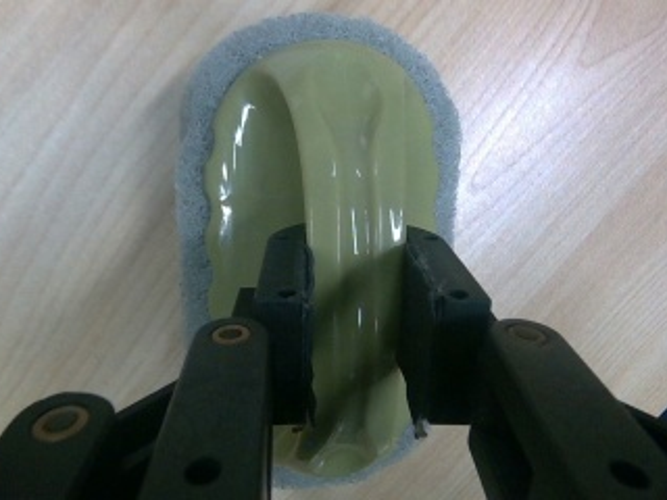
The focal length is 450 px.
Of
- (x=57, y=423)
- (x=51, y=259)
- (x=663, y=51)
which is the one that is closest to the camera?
(x=57, y=423)

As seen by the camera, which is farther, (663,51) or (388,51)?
(663,51)

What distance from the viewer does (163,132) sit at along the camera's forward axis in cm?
15.0

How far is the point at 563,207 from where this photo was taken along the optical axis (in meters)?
0.172

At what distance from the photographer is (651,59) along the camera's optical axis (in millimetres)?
170

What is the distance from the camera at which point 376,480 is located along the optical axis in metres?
0.175

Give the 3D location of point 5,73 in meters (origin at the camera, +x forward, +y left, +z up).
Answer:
(0.141, 0.107, 0.057)

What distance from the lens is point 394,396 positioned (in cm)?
10.0

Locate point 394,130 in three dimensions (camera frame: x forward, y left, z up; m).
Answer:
(0.100, -0.013, 0.026)

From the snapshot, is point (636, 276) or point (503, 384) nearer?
point (503, 384)

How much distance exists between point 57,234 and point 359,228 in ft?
0.371

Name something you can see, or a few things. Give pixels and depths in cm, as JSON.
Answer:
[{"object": "tabletop", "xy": [3, 209], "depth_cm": 14.6}]

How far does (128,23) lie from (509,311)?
0.168 metres

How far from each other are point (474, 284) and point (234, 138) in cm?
6.6

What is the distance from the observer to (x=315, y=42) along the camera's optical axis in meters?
0.105

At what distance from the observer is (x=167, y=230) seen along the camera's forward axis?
15.4 cm

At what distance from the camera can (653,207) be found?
0.581 ft

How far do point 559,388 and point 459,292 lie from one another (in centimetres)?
2.3
